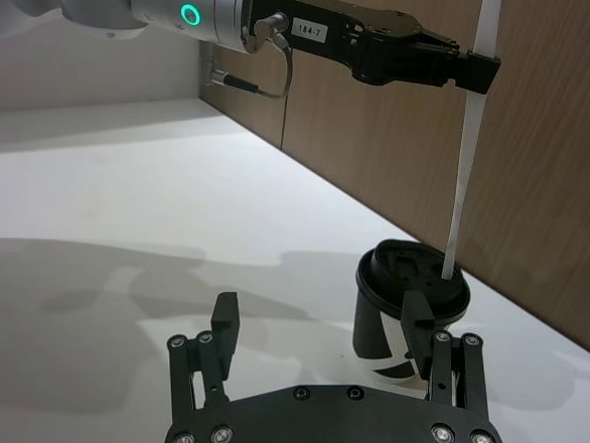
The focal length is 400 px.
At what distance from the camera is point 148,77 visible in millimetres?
861

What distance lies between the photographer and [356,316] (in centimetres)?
33.3

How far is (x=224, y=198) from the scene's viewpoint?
0.564m

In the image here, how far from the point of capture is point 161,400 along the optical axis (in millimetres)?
307

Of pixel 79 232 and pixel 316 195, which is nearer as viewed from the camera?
pixel 79 232

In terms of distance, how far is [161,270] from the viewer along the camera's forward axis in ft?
1.398

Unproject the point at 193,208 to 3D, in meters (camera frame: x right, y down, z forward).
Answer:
(-0.136, -0.017, 0.532)

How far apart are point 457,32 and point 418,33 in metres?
0.267

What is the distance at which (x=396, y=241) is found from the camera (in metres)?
0.336

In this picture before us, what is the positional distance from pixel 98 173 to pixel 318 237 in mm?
338

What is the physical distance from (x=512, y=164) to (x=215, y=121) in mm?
562

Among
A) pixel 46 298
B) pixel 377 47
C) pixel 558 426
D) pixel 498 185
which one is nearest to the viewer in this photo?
pixel 377 47

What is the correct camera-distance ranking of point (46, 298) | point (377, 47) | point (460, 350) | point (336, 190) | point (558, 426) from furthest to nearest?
point (336, 190)
point (46, 298)
point (558, 426)
point (377, 47)
point (460, 350)

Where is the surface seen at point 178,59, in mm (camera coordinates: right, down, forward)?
(-258, -359, 875)

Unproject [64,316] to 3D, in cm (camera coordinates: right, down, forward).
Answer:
(-21.1, 8.8, 36.1)

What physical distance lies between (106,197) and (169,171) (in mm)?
109

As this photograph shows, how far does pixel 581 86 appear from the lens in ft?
1.142

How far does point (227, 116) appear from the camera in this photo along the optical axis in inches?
34.79

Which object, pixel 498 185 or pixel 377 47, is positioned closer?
pixel 377 47

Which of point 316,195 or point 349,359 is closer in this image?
point 349,359

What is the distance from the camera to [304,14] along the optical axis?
215mm

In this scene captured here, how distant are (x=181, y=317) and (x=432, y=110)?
0.370m

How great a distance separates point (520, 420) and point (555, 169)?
0.768 feet
